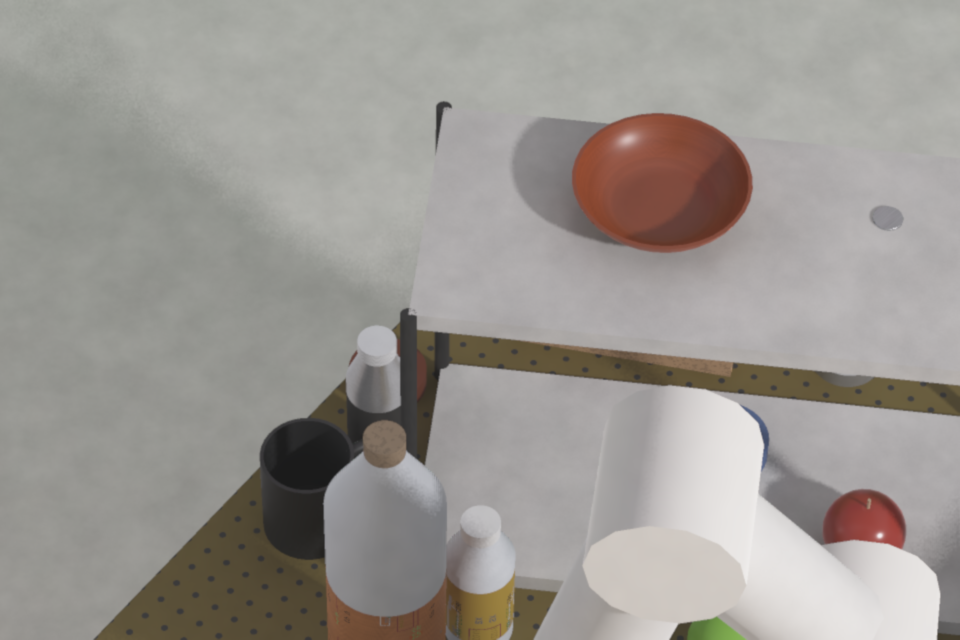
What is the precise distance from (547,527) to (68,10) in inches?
56.93

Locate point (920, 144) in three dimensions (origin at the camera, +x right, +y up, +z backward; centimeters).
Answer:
(48.4, 19.3, -397.8)

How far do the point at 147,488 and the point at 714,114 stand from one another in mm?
790

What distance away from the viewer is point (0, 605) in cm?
357.6

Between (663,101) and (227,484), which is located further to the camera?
(663,101)

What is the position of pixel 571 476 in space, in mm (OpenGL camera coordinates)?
(73, -124, -2871)

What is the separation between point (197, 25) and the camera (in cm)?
407.7

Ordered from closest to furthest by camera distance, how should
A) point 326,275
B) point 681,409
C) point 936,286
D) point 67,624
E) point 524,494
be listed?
point 681,409
point 936,286
point 524,494
point 67,624
point 326,275

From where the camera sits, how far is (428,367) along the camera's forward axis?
9.708 feet

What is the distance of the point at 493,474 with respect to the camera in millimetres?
2871

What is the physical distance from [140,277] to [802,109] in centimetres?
76.0

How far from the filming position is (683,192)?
8.686 feet

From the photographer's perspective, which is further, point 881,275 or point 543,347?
point 543,347

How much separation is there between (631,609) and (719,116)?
1869 millimetres

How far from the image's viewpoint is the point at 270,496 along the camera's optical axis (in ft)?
9.165

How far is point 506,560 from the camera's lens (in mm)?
2713

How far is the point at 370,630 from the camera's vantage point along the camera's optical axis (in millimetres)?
2633
